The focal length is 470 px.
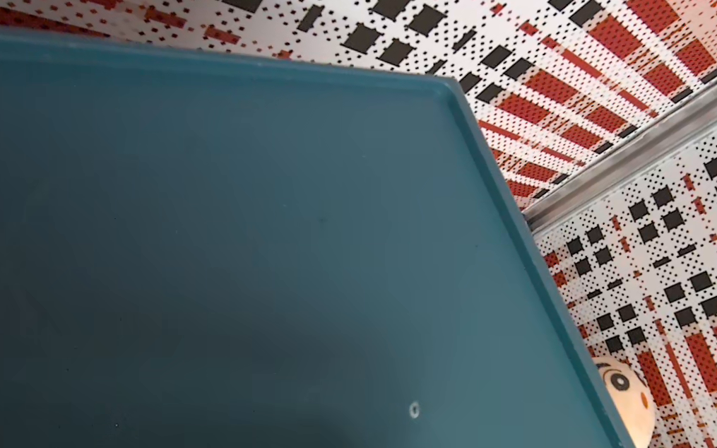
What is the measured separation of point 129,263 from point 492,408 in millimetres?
98

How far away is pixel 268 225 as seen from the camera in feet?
0.392

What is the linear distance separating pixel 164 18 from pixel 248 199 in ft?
0.722

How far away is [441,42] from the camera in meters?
0.358

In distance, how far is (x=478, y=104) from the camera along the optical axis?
1.422ft

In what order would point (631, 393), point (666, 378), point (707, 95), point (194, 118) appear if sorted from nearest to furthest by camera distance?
point (194, 118), point (631, 393), point (707, 95), point (666, 378)

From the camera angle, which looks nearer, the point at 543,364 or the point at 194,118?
the point at 194,118

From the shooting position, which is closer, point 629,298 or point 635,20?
point 635,20

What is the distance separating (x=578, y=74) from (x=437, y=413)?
0.395 m

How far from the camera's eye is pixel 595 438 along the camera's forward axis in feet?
0.504

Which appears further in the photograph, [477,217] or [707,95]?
[707,95]

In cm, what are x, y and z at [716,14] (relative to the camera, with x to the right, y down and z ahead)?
(31.2, -17.3, 38.0)

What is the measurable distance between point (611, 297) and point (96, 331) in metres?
0.635

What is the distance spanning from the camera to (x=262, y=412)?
95 millimetres

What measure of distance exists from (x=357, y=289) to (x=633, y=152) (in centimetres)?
55.3

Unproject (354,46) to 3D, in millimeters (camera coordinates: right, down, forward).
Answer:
(1, -112, 348)

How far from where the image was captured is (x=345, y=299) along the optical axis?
12.2 cm

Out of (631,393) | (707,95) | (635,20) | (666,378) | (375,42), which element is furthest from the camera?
(666,378)

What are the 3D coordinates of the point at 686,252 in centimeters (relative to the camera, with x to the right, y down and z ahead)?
(40.0, 3.0, 51.3)

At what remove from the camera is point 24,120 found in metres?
0.102

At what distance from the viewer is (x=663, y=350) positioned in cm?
53.0

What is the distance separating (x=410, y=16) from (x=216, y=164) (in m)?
0.251

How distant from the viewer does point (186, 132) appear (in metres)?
0.119
